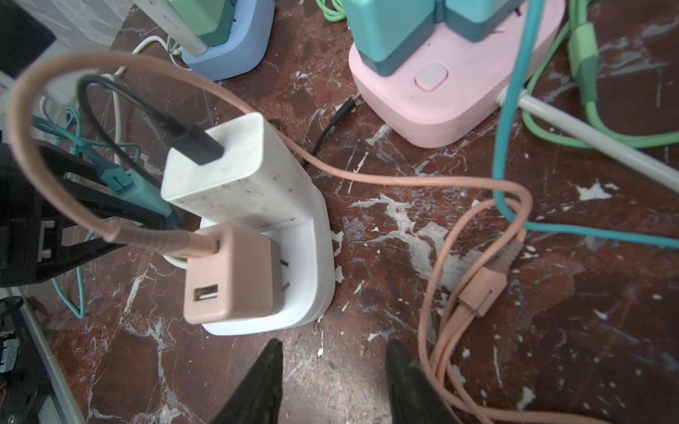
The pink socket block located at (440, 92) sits 5.3 in from the gripper's fingertips.
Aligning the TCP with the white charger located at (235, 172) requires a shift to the left.
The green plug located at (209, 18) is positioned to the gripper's left.
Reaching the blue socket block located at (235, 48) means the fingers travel 3.5 in to the left, 4.6 in up and 8.4 in forward.
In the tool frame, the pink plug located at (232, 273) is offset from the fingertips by 1.6 in to the left, 0.7 in up and 0.8 in forward.
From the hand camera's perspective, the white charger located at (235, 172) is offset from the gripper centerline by 2.2 in up.
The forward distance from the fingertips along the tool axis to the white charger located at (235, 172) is 1.4 in.
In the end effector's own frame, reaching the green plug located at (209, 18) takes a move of 4.2 in to the left, 5.4 in up and 8.1 in forward.
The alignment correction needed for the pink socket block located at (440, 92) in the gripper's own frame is 2.5 in to the right and 3.3 in up.
